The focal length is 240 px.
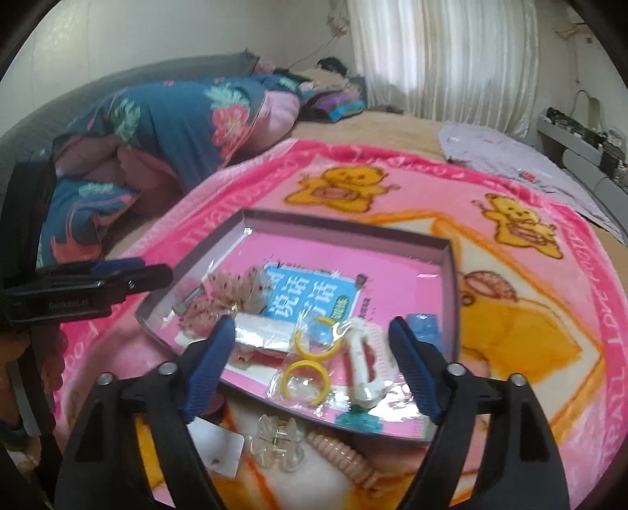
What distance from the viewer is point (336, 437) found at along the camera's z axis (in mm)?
140

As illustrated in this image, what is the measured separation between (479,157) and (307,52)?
2410 millimetres

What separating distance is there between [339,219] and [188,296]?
0.673 feet

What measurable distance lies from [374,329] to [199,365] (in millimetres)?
147

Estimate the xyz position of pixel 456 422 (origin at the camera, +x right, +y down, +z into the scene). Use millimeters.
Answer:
(42, 48, 48)

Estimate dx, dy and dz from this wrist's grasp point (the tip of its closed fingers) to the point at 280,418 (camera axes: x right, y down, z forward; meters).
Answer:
(-0.024, 0.080, 0.015)

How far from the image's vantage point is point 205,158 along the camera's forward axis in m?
0.456

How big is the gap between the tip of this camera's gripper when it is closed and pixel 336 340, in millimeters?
62

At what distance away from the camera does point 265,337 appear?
0.639 ft

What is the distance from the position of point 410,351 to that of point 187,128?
53.3 centimetres

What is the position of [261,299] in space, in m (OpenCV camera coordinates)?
(-0.046, 0.038, 0.217)

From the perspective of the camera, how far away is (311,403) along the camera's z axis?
16.0cm

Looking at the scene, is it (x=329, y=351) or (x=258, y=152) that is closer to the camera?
(x=329, y=351)

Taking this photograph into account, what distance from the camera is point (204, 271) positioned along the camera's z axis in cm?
30.0

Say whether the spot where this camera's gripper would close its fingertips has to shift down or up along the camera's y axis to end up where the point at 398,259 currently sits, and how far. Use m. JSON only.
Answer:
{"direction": "up", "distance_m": 0.035}

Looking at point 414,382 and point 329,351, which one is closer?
point 414,382

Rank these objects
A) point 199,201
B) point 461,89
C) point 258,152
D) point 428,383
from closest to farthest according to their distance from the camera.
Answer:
point 428,383
point 199,201
point 258,152
point 461,89

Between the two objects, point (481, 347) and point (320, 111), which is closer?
point (481, 347)

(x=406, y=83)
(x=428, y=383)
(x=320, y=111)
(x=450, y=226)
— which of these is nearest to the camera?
(x=428, y=383)

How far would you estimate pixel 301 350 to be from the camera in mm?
176

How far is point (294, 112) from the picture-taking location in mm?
892

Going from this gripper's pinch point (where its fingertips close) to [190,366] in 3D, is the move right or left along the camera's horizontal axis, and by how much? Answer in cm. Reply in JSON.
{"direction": "left", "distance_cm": 4.6}

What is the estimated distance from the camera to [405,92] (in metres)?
1.926

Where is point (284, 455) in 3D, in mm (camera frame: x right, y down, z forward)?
(-18, 134, 122)

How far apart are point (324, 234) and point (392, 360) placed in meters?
0.199

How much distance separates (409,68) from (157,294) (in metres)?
2.709

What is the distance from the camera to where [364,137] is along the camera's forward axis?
816mm
